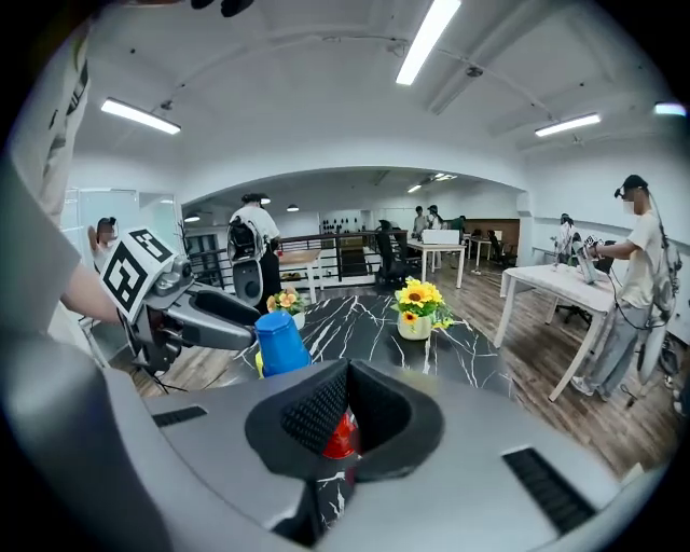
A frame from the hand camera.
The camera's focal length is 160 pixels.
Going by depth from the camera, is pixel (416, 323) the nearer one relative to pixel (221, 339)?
No.
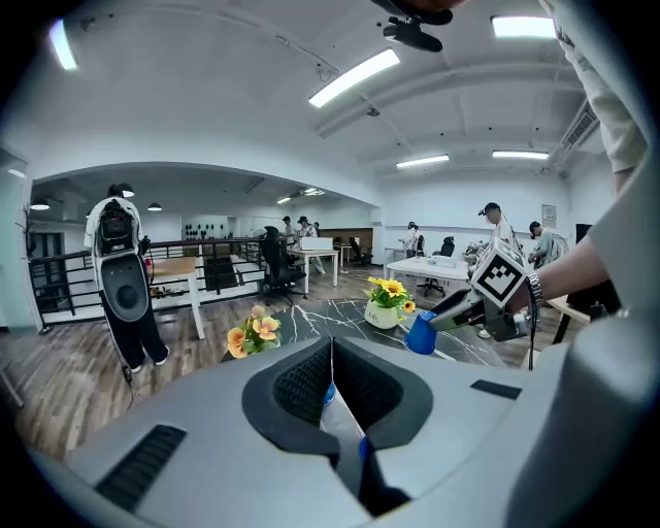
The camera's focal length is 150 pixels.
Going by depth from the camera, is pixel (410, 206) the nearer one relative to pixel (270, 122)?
No.
